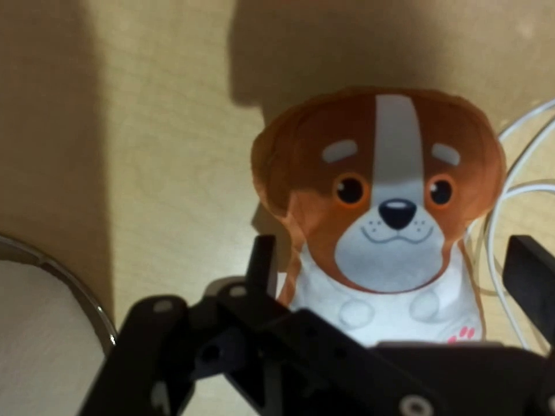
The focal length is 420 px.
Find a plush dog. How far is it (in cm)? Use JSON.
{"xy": [380, 158], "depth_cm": 15.0}
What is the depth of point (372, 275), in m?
0.159
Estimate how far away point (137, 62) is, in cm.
19.2
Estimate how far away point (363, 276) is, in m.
0.159
